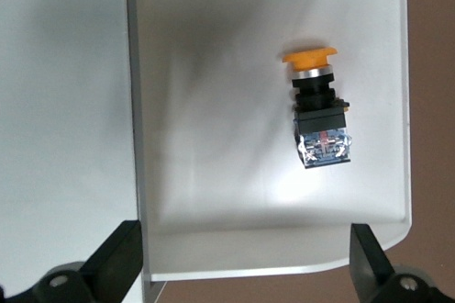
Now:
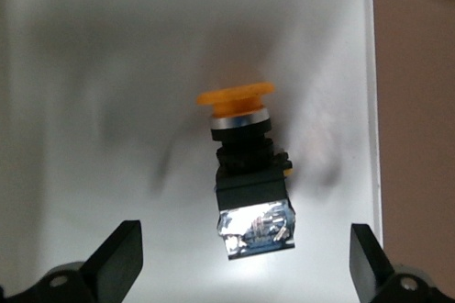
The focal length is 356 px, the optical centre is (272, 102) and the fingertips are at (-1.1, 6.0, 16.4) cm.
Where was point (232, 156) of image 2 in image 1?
[306, 98]
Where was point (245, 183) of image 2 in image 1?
[316, 116]
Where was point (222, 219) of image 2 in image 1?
[300, 140]
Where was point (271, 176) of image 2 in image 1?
[335, 112]
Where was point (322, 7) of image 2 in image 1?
out of view
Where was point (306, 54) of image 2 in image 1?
[357, 28]
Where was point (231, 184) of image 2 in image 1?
[306, 116]
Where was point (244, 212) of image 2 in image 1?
[315, 136]
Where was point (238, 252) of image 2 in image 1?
[311, 163]
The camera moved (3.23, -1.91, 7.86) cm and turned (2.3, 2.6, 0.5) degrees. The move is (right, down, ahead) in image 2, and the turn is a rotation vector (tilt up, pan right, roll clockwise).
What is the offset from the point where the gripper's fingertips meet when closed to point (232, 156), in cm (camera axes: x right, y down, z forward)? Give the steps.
Same point in image 1: (306, 98)
Lens distortion: small
Without the rotation = (306, 98) rotated by (-2.3, -2.6, -0.5) degrees = (290, 112)
Parallax in x = 290 - 232 = 58 px
Pixels from centre = 290 - 272 = 18 px
Depth = (focal length * move right - pixels from centre * move ahead) / parallax = (356 * 3.23 - 18 * 7.86) / 58 = (1149.88 - 141.48) / 58 = 1008.4 / 58 = 17.4 cm
Right of the camera = (x - centre x) * depth / focal length = (232 - 272) * 17.4 / 356 = -2.0 cm
Down from the camera = (y - centre y) * depth / focal length = (156 - 102) * 17.4 / 356 = 2.6 cm
Offset = (right, down, depth) - fingertips = (-2.0, 2.6, 17.4) - (-1.1, 6.0, 16.4) = (-0.9, -3.4, 1.0) cm
Between the fingers? no
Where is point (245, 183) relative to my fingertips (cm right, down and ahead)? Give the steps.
Same point in image 1: (316, 116)
Lens distortion: small
Without the rotation = (316, 116) rotated by (-2.3, -2.6, -0.5) degrees = (300, 130)
Parallax in x = 300 - 245 = 55 px
Pixels from centre = 300 - 272 = 28 px
Depth = (focal length * move right - pixels from centre * move ahead) / parallax = (356 * 3.23 - 28 * 7.86) / 55 = (1149.88 - 220.08) / 55 = 929.8 / 55 = 16.9 cm
Right of the camera = (x - centre x) * depth / focal length = (245 - 272) * 16.9 / 356 = -1.3 cm
Down from the camera = (y - centre y) * depth / focal length = (183 - 102) * 16.9 / 356 = 3.8 cm
Offset = (right, down, depth) - fingertips = (-1.3, 3.8, 16.9) - (-1.1, 6.0, 16.4) = (-0.2, -2.2, 0.5) cm
Between the fingers? no
